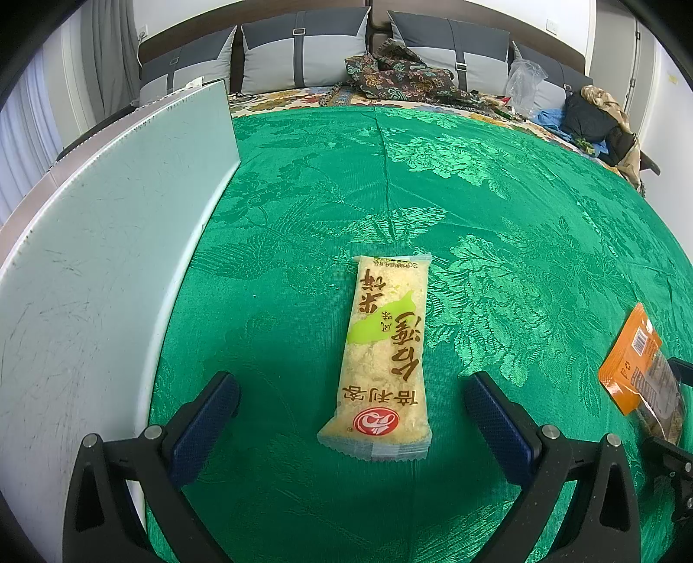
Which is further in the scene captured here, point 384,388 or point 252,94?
point 252,94

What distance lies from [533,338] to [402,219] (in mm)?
115

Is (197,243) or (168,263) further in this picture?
(197,243)

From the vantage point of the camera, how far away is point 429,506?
0.258 ft

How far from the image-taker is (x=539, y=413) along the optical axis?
0.10 meters

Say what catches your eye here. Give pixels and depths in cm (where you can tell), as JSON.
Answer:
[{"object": "pale blue-white board", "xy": [100, 260]}, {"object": "green brocade cloth", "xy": [498, 182], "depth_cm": 22.1}, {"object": "long yellow rice-cracker bar", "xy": [383, 362], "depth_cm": 10.3}]

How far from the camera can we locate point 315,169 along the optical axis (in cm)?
22.4

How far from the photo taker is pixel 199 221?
171mm

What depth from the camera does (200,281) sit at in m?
0.15

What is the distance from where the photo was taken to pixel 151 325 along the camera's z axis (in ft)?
0.37

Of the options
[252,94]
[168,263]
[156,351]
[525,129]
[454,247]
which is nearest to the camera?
[156,351]

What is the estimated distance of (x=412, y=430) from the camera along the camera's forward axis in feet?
0.29

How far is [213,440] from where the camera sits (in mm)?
80

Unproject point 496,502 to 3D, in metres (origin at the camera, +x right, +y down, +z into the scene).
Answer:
(0.062, 0.087, 0.076)

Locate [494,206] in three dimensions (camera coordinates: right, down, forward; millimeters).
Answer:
(122, -77, 194)

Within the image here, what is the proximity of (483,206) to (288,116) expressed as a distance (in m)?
0.34

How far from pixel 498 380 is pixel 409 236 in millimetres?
103

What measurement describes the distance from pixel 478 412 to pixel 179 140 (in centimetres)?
22.7
